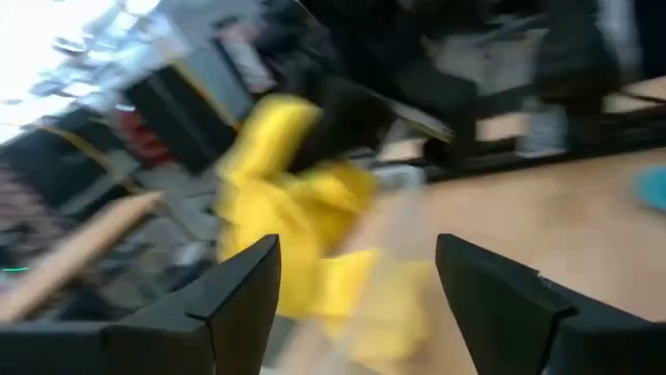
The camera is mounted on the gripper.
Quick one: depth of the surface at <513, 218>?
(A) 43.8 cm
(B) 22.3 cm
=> A
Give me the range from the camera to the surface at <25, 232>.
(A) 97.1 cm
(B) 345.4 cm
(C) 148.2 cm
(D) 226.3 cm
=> D
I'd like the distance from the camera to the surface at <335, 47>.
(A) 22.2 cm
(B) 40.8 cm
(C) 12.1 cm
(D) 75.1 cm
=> A
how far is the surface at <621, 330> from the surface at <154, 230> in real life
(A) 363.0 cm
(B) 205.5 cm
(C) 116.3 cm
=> A
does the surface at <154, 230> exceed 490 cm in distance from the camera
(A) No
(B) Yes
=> A
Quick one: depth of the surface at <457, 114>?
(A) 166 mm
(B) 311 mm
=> A
